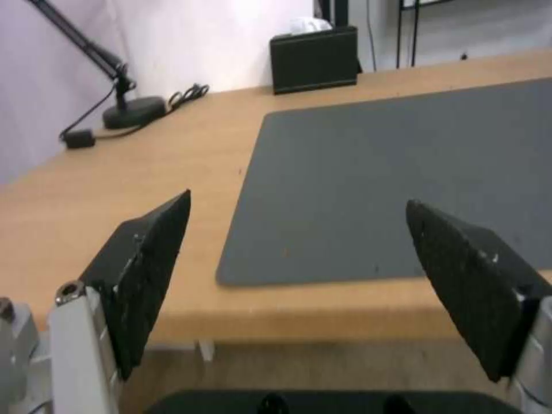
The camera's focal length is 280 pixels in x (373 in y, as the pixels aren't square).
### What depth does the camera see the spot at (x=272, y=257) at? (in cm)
23.6 cm.

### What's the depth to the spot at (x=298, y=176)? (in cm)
Roughly 33.2 cm.

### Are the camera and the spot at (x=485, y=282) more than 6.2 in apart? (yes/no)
No

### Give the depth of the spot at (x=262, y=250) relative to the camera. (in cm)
Depth: 24.3 cm.

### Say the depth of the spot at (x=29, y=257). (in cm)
It's roughly 28.7 cm from the lens.

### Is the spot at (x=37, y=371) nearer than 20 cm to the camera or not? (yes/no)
Yes

